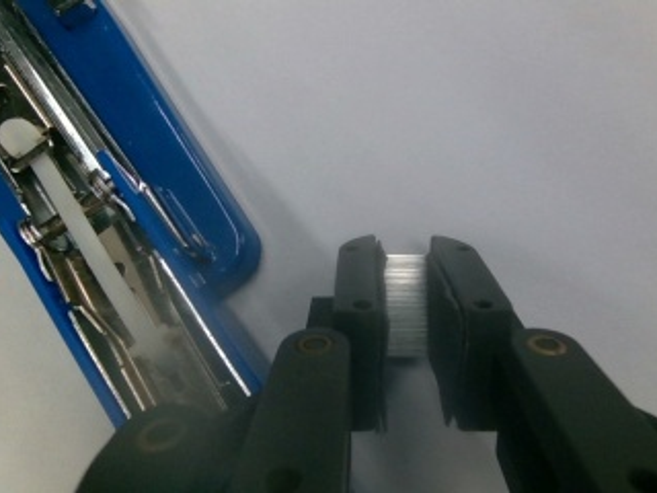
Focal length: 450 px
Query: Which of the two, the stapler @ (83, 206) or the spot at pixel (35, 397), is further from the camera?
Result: The spot at pixel (35, 397).
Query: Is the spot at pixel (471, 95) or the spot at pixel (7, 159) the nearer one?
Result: The spot at pixel (7, 159).
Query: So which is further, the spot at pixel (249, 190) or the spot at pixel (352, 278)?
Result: The spot at pixel (249, 190).
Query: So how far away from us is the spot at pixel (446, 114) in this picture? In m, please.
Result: Around 0.121 m.
